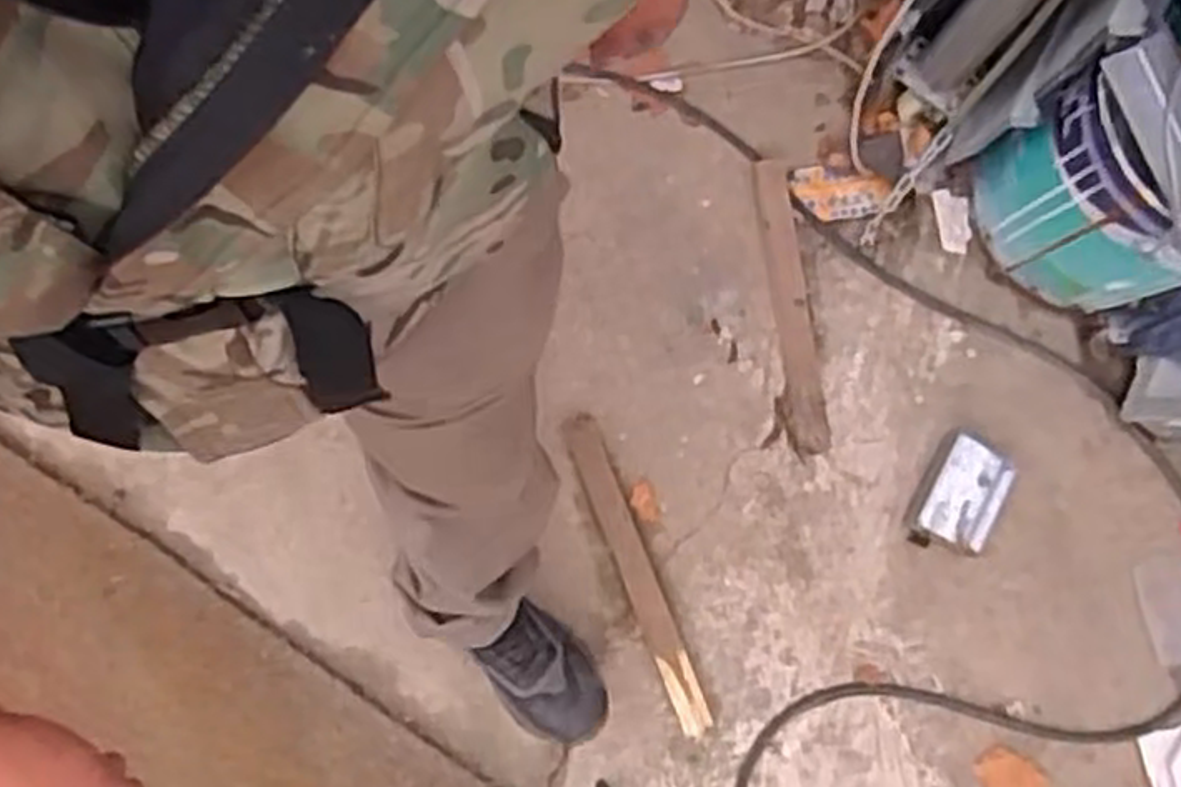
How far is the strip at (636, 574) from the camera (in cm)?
135.5
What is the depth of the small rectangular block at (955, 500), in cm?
138.0
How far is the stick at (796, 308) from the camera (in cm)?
144.8
